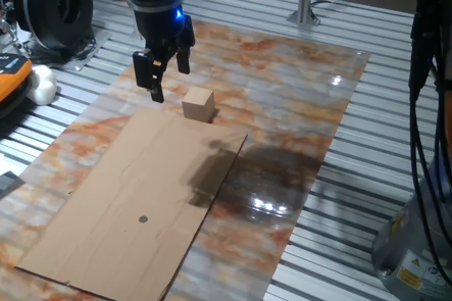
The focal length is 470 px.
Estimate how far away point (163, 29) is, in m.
0.715
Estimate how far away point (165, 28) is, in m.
0.715
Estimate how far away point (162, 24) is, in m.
0.710
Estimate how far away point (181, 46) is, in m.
0.790
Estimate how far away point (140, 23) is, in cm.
71.9
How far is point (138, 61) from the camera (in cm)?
73.0
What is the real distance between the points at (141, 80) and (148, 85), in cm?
1.8
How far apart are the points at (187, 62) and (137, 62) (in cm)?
13.1
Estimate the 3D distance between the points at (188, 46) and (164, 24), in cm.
12.4
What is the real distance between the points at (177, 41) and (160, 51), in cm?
3.8
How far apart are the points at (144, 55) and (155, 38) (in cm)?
3.3
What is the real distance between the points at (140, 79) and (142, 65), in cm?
2.9
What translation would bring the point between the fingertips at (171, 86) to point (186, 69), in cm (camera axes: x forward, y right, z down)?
1.8, 2.4, -3.3
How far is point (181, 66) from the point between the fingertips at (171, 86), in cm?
4.5
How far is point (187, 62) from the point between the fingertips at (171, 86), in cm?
5.1
